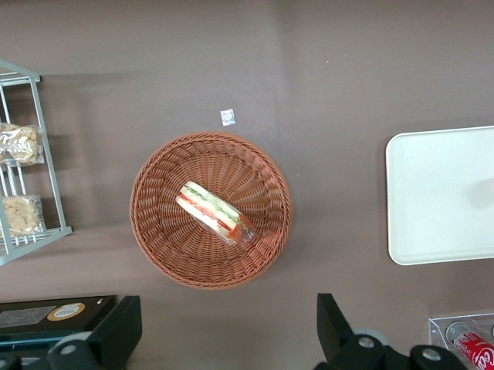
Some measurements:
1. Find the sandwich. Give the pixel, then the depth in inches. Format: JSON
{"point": [215, 212], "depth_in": 19.6}
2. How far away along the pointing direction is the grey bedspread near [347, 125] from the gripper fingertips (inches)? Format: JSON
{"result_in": null}
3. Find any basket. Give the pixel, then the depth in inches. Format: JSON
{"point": [155, 246], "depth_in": 22.5}
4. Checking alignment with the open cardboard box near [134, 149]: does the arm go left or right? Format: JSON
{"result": null}
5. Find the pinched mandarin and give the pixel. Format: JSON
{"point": null}
